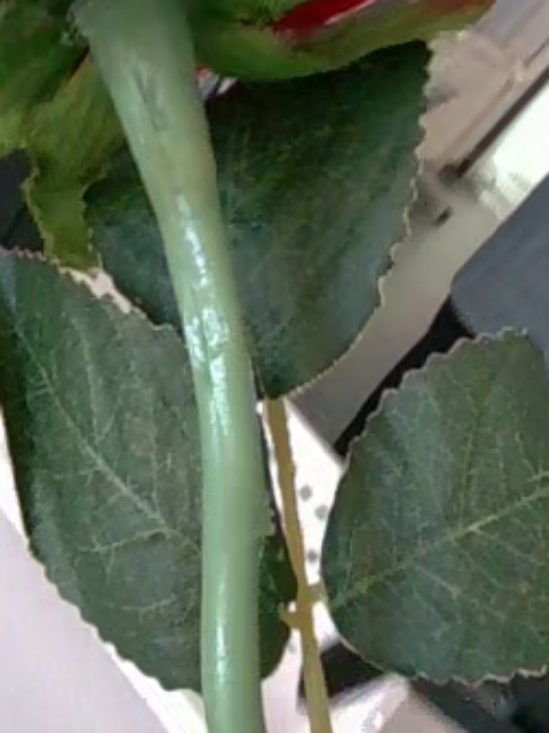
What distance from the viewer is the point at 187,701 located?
24.17 inches

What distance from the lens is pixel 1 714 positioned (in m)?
0.572

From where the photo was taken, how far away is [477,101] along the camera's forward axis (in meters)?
5.003

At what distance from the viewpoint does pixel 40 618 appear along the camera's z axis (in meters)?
0.642

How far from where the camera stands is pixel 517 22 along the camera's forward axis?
4455 millimetres

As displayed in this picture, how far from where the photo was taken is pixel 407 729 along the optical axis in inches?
31.64

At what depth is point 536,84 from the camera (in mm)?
5533

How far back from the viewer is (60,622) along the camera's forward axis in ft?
2.135

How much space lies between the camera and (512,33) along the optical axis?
14.874 feet
